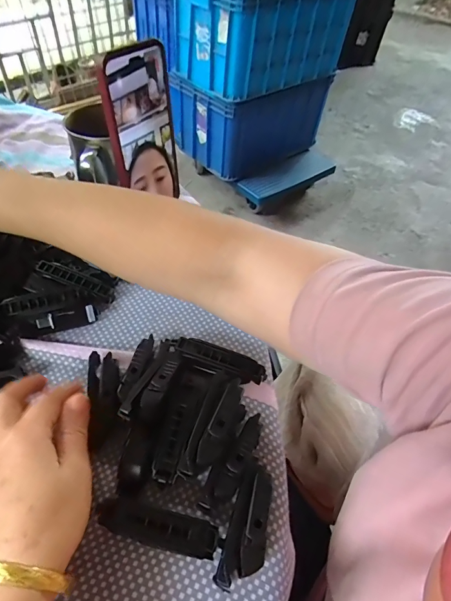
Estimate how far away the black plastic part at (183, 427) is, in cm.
27.5
